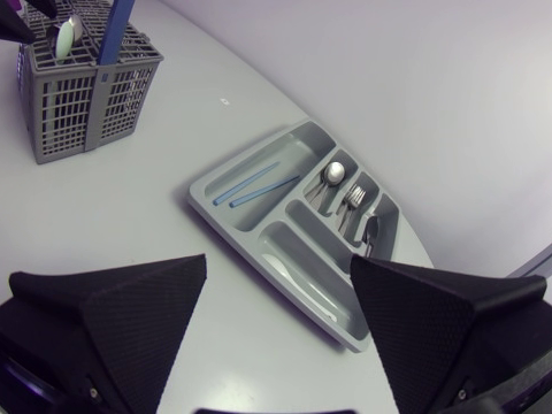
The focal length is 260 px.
Hey, which is nearer the camera, the point at [154, 278] or the point at [482, 136]? Tell me briefly.
The point at [154, 278], by the look of it.
I'd like the distance from the camera to the point at [137, 104]. Report lengths in centimetres. Tell me briefly.
Its depth is about 25.8 cm.
How far is the point at [160, 121] from me, looking through this camera? Report lengths in centimetres. Tell me briefly.
34.7 cm or so.
Which one is deeper in the image, the point at [260, 391] or the point at [116, 14]? Tell me briefly.
The point at [260, 391] lies farther out.
Is the point at [399, 290] more distant from the camera than 4.4 cm? Reply YES or NO.
YES
How far is the point at [160, 121] located from the point at [154, 278]? Report lengths in centimetres. Tell me briefly.
My estimate is 34.6 cm.
